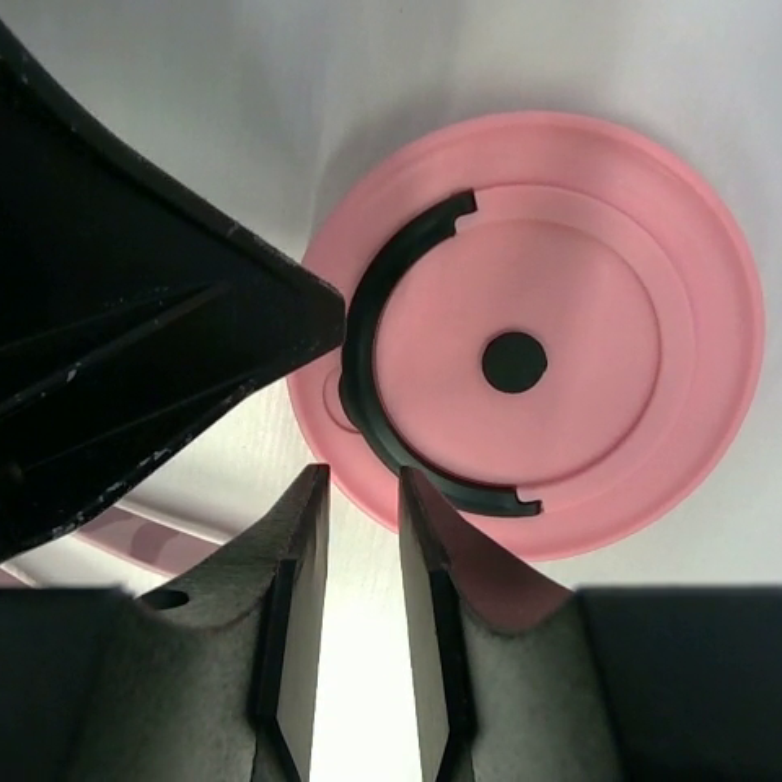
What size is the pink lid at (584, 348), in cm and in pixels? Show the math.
Actual size ≈ 11.7 cm
Edge pixels: (404, 149), (701, 477)
Apparent size = √((701 − 404)² + (477 − 149)²) = 442 px
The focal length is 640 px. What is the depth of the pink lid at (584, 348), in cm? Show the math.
Depth = focal length × actual size ÷ apparent size = 640 × 11.7 ÷ 442 = 16.9 cm
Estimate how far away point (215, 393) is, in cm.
12.2
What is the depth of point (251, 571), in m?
0.086
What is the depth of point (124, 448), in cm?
10.8
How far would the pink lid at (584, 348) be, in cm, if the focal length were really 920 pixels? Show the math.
Depth = focal length × actual size ÷ apparent size = 920 × 11.7 ÷ 442 = 24.4 cm
